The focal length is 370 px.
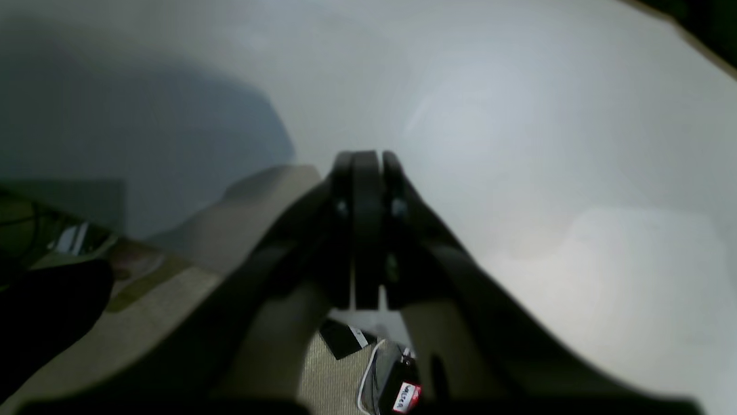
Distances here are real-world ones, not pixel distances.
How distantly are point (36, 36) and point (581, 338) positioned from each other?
0.246 m

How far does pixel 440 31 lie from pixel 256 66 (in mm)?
72

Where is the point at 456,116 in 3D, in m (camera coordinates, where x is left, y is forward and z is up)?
(-0.035, 0.147, 0.036)

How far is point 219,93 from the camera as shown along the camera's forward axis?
0.133 m

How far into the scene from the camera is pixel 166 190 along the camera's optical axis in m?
0.134

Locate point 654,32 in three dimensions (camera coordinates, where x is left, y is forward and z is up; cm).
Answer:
(-12.1, 15.4, 7.4)

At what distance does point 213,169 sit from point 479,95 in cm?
10.7

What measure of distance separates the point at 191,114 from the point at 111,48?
3.4 cm

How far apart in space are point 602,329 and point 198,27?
8.28 inches

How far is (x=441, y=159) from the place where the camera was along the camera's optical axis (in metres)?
0.149

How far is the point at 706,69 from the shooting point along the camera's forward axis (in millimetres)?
160

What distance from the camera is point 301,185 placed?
14.2 centimetres

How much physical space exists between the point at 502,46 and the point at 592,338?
0.444 feet

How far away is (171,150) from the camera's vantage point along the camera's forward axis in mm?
133

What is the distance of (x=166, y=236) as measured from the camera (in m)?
0.137

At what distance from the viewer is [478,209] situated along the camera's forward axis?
0.154 meters

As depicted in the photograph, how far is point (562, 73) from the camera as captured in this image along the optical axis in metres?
0.151

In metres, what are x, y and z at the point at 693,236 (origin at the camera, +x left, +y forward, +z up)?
(-0.149, 0.169, -0.013)
